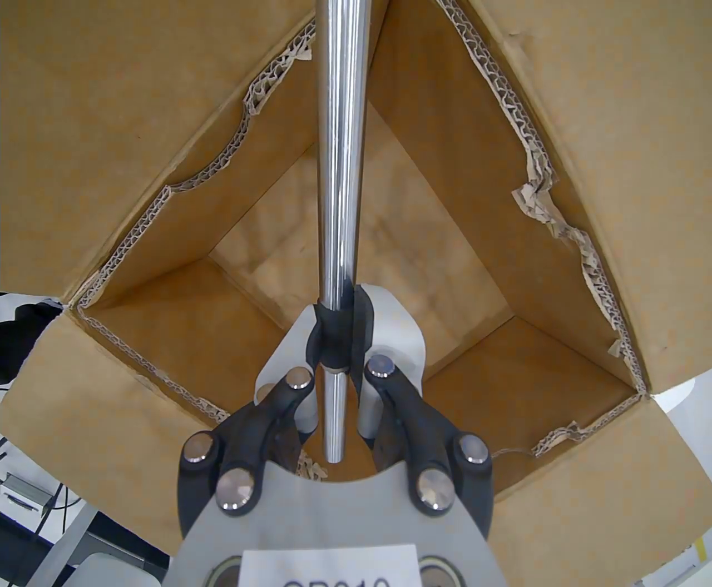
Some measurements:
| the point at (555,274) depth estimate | 18.8 centimeters. |
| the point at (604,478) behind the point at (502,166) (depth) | 4.5 centimeters. |
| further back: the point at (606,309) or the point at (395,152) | The point at (395,152). |
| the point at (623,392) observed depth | 18.9 centimeters. |
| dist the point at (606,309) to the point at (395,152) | 20.7 centimeters. |
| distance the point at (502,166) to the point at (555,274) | 9.1 centimeters. |
